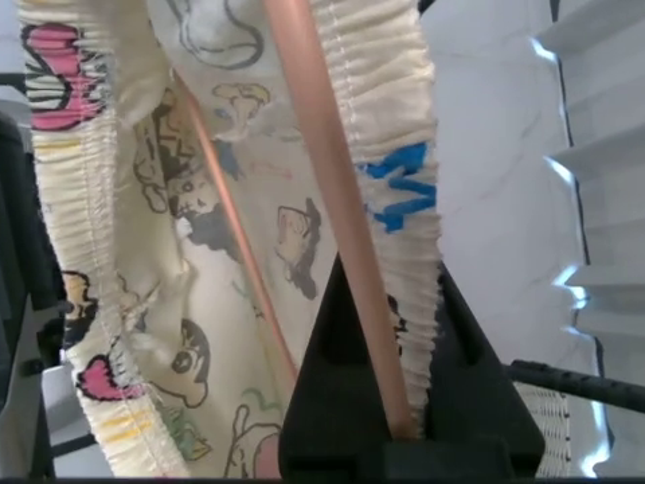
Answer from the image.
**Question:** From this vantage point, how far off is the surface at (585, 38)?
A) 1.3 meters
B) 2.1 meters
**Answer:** A)

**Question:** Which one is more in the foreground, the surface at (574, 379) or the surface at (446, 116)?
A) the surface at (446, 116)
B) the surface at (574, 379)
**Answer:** B)

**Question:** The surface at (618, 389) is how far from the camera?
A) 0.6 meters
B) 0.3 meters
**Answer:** A)

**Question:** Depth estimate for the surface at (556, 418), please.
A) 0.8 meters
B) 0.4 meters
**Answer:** A)

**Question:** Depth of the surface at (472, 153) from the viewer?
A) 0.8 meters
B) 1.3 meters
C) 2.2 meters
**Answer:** B)

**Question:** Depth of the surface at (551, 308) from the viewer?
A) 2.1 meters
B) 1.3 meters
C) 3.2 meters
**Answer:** B)

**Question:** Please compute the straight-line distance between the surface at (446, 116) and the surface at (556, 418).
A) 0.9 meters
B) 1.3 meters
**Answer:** A)

